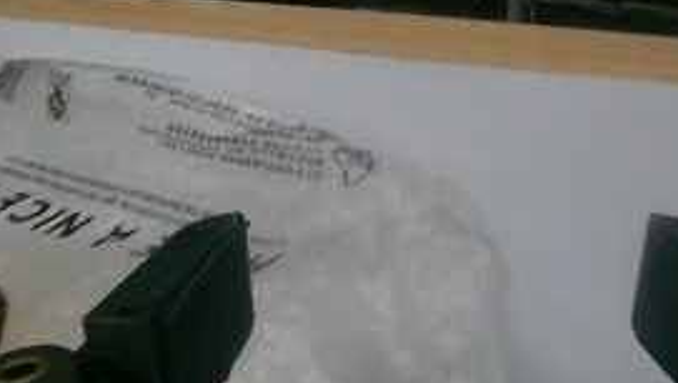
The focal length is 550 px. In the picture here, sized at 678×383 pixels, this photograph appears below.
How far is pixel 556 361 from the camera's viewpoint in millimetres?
159

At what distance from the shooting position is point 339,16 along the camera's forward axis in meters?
0.413

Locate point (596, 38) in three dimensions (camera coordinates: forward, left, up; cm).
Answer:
(34.3, -16.7, 9.9)

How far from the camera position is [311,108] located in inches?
11.48

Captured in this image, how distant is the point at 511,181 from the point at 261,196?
0.103 metres

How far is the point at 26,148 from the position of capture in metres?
0.267

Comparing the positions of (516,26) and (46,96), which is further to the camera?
(516,26)

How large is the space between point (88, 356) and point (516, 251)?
159 millimetres

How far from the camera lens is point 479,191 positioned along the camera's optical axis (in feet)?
0.736

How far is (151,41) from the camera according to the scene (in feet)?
1.282

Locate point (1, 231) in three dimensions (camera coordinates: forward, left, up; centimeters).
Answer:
(22.4, 12.9, -1.6)

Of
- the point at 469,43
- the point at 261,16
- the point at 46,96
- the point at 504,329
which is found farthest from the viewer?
the point at 261,16

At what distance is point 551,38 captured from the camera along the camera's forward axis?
348mm

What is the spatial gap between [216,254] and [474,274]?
82 millimetres

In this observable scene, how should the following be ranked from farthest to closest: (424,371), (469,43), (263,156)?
(469,43) → (263,156) → (424,371)

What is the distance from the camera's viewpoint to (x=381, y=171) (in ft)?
0.614

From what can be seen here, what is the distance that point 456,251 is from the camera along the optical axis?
0.495 feet

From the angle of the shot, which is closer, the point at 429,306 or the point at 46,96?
the point at 429,306

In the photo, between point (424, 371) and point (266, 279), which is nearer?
point (424, 371)

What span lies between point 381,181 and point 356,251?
0.095 ft

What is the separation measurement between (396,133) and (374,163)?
7.8 cm

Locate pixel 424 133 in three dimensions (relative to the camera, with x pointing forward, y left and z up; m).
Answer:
(0.261, -0.041, 0.027)

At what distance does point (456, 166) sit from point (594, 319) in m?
0.093
